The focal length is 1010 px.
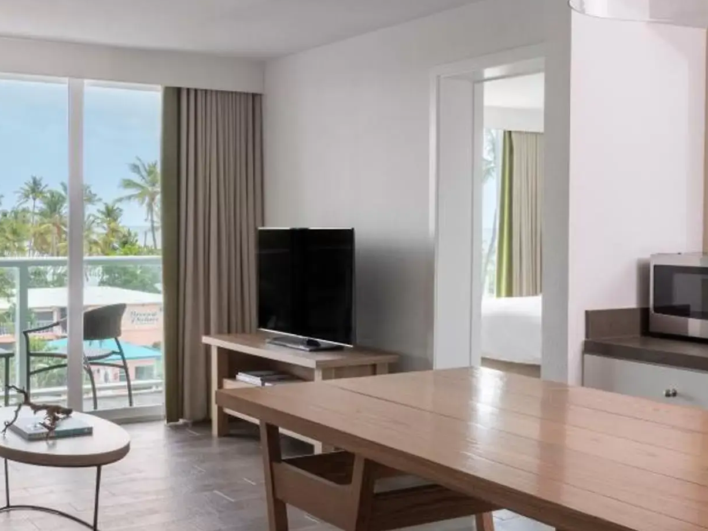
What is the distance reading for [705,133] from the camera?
3.68 m

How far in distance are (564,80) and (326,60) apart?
9.91ft

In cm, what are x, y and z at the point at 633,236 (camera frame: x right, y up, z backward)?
(96, 10, -348)

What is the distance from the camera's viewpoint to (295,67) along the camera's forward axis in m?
6.43

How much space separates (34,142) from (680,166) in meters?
4.01

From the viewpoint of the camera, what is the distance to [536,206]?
351 inches

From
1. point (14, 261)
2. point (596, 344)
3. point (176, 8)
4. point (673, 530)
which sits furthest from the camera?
point (14, 261)

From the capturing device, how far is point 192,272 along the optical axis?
6.51 meters

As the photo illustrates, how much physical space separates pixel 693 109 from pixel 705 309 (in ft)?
2.61

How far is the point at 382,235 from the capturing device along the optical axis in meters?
5.61

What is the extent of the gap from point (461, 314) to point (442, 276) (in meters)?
0.23

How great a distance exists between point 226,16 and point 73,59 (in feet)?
4.34

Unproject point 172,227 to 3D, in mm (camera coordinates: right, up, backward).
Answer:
(-1152, 248, -6428)

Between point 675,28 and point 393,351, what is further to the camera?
point 393,351

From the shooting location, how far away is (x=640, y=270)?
3.51 meters

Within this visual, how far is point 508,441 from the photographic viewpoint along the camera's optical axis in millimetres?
1638

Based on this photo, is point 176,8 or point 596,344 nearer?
point 596,344

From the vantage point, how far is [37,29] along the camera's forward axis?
555 centimetres

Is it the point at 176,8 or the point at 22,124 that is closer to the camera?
the point at 176,8

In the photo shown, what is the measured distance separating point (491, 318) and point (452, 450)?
4.99 metres

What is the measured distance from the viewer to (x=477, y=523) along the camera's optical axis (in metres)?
2.25

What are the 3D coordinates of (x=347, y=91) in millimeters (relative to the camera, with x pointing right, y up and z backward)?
(-39, 1022, -5916)

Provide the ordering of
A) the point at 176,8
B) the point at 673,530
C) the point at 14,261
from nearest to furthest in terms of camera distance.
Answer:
the point at 673,530 → the point at 176,8 → the point at 14,261
